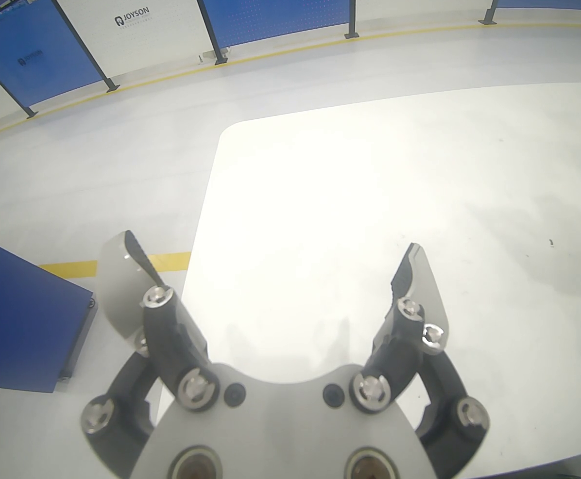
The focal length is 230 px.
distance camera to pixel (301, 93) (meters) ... 1.927
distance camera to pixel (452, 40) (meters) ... 2.049
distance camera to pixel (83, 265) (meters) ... 1.332
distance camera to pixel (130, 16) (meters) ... 2.221
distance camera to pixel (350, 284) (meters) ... 0.285
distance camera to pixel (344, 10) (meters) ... 2.222
